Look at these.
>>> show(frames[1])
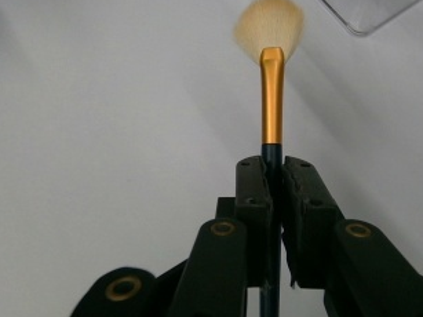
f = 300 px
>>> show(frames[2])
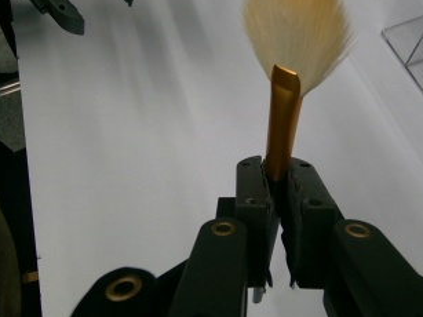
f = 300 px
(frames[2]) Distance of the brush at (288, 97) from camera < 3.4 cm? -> No
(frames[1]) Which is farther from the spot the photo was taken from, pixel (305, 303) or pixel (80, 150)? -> pixel (80, 150)
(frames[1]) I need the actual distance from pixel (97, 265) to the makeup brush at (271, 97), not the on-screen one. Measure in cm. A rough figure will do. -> 14
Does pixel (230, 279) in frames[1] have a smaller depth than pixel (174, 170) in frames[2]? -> Yes
